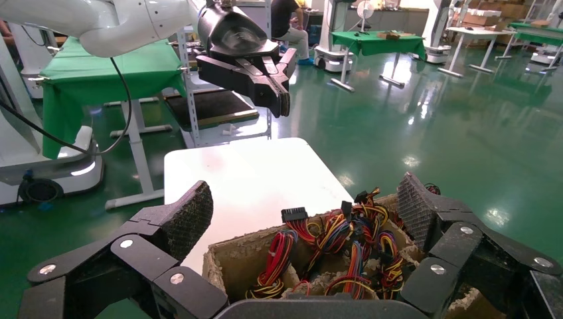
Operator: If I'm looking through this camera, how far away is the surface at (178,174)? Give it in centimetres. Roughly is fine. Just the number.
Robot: 97
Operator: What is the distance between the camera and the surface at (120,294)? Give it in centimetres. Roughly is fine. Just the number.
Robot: 9
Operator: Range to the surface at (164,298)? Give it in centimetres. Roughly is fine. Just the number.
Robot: 7
